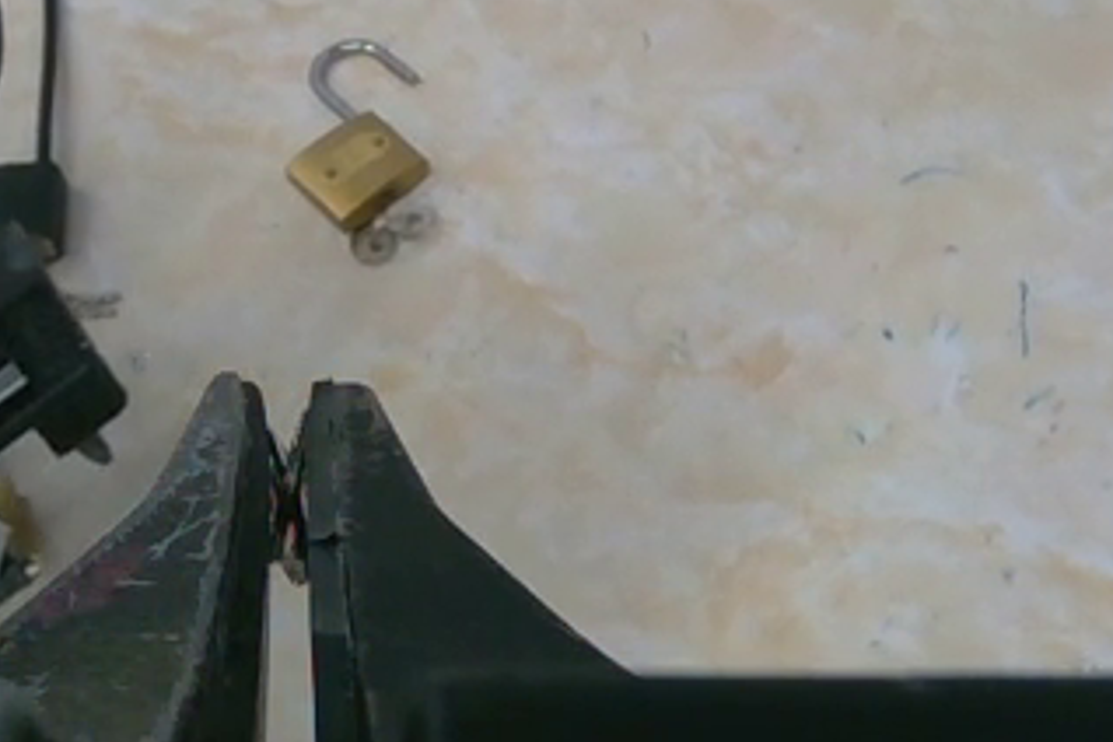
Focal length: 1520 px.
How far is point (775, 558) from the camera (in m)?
0.42
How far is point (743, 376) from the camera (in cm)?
45.0
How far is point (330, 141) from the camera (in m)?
0.51
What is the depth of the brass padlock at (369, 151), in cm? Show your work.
Actual size ≈ 3.8 cm
Edges: (319, 140), (428, 164)
Size in pixels = √((428 − 319)² + (164 − 140)²) = 112 px
Depth = focal length × actual size ÷ size in pixels = 1520 × 3.8 ÷ 112 = 51.6 cm
